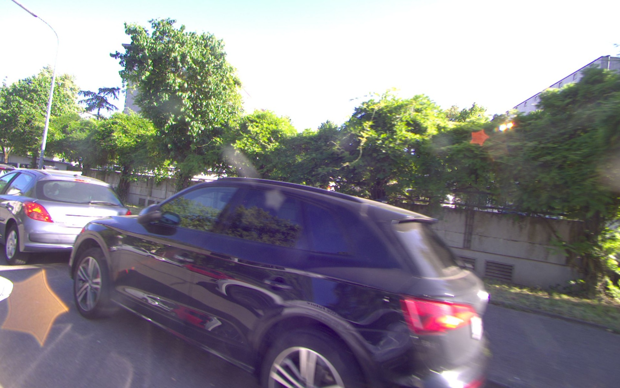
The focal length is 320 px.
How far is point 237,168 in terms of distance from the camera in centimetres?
1315

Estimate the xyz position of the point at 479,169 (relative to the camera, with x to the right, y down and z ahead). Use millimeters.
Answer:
(3692, -700, 6989)

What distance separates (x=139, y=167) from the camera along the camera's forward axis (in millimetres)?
16435

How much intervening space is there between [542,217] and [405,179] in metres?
3.39

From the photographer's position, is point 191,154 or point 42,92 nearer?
point 191,154

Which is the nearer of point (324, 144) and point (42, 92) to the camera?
point (324, 144)

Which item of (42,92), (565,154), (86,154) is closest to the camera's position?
(565,154)

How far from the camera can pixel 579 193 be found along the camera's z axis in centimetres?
561

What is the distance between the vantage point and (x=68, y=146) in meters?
18.4

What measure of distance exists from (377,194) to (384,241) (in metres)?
8.03

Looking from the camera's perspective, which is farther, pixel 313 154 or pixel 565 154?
pixel 313 154

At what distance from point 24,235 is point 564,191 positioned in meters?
9.40

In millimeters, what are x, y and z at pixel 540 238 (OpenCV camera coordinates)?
(5615, 851, 7820)

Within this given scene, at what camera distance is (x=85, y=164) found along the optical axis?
61.6 ft

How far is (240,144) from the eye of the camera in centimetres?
1083

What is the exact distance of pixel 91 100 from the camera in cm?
3731

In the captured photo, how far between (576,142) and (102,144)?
62.5ft

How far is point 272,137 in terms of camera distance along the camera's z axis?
11.4m

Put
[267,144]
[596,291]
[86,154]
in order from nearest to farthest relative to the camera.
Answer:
[596,291] < [267,144] < [86,154]

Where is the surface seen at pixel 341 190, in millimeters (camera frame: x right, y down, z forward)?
(914, -370, 9792)

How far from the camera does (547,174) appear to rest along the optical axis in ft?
20.8

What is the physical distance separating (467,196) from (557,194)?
8.69ft

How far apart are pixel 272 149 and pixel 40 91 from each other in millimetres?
19305
